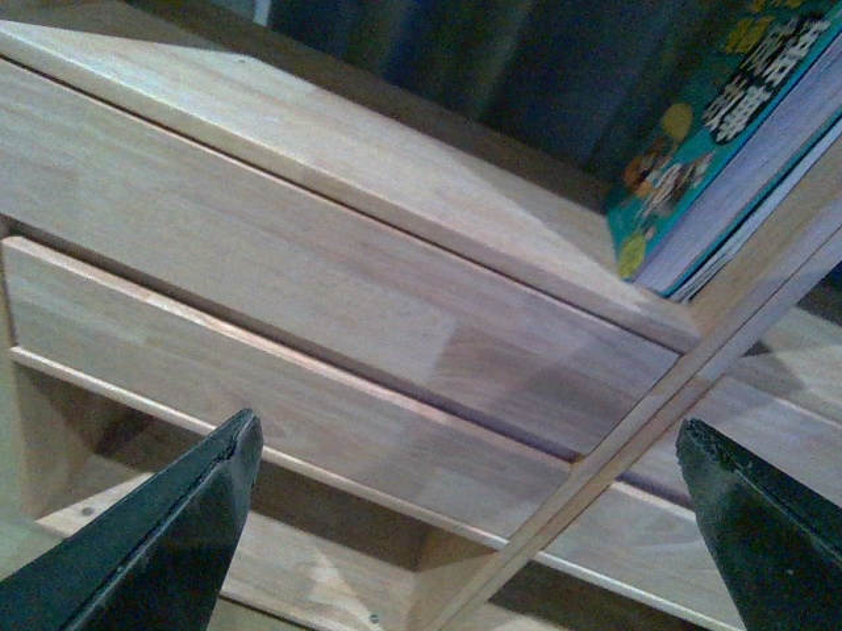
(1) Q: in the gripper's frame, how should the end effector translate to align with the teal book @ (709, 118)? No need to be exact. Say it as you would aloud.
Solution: twenty-two centimetres right, zero centimetres up
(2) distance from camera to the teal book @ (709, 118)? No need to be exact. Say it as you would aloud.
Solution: forty centimetres
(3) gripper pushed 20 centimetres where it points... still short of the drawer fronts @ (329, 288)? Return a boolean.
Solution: true
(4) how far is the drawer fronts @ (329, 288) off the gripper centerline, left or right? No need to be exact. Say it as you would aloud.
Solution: eight centimetres left
